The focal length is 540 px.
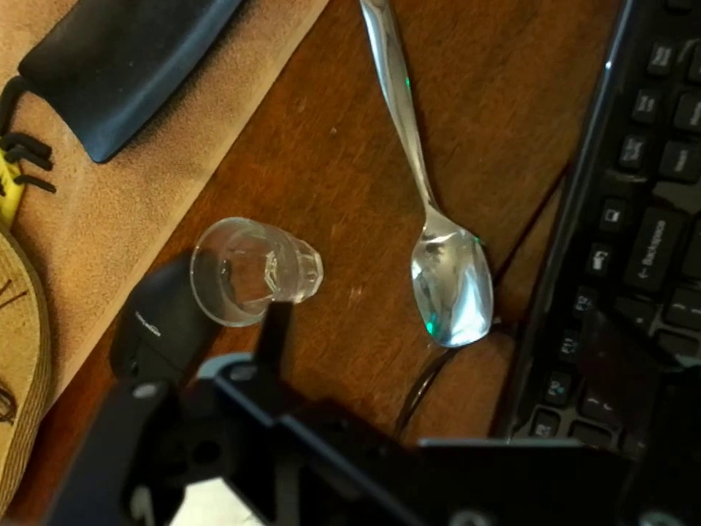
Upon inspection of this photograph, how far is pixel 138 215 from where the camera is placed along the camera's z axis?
0.343 metres

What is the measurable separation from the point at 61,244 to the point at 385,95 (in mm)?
245

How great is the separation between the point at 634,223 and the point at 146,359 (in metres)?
0.264

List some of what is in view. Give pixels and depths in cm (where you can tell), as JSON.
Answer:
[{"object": "tan mat", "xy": [118, 196], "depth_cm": 34.8}, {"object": "spoon", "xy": [455, 285], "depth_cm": 25.7}, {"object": "black mouse", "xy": [162, 329], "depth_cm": 30.5}, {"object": "small clear glass", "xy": [253, 270]}]

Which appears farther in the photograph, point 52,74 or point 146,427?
point 52,74

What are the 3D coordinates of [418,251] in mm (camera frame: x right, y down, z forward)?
(34, -6, 270)

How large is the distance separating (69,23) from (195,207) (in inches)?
5.51

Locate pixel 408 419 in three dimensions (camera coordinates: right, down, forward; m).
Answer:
(0.030, 0.082, 0.281)

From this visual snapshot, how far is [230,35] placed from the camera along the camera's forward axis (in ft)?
1.037

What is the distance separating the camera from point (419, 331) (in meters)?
0.280

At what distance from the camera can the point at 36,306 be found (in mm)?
351

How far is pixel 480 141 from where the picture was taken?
0.268 m

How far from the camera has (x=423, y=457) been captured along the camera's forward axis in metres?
0.087

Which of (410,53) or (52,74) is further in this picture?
(52,74)

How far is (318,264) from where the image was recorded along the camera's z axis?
0.296 m

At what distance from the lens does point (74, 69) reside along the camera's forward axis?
1.069 ft

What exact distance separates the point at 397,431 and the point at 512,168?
14.6cm
